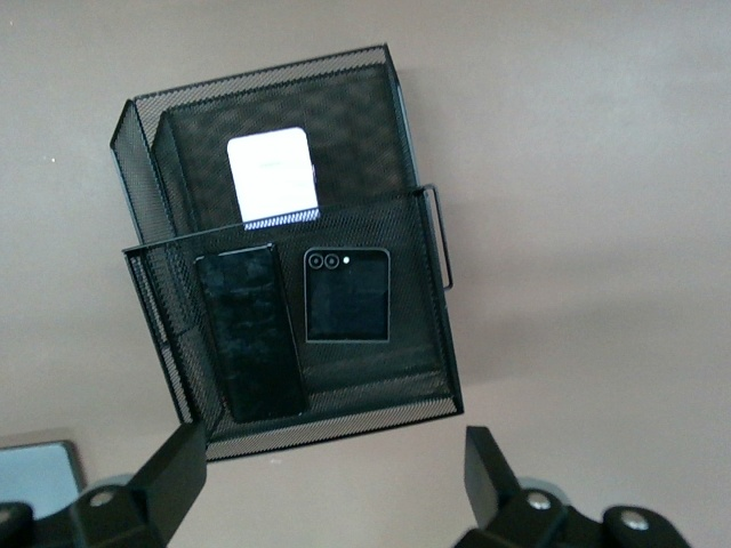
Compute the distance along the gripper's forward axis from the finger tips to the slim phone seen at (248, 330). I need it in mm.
217 millimetres
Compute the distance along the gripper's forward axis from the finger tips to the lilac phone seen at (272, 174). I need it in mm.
257 millimetres
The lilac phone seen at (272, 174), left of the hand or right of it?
left
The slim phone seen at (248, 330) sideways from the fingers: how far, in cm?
left 9 centimetres
